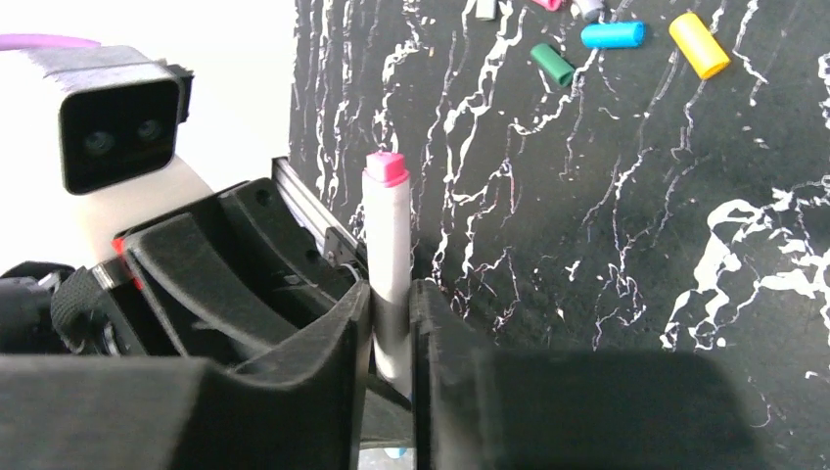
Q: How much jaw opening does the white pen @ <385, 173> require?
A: 1.2 cm
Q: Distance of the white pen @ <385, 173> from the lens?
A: 11.2 cm
